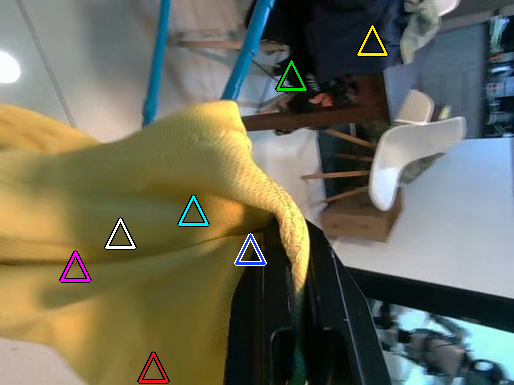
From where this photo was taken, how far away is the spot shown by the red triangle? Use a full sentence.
The distance between the lens and the spot shown by the red triangle is 10.6 cm.
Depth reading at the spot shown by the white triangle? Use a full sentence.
The z-distance from the camera to the spot shown by the white triangle is 11.3 cm.
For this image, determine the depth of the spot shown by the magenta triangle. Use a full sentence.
The camera is separated from the spot shown by the magenta triangle by 12.2 cm.
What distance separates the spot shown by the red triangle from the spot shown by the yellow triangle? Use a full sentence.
From the spot shown by the red triangle to the spot shown by the yellow triangle it is 68.7 cm.
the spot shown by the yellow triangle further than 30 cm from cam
Yes
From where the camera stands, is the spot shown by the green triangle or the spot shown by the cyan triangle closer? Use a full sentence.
From the camera's viewpoint, the closer of the spot shown by the green triangle and the spot shown by the cyan triangle is the spot shown by the cyan triangle.
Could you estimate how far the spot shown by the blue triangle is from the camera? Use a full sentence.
The spot shown by the blue triangle has a depth from the camera of 9.5 cm.
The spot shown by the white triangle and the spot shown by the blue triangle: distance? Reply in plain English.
Straight-line distance, the spot shown by the white triangle to the spot shown by the blue triangle: 4.9 cm.
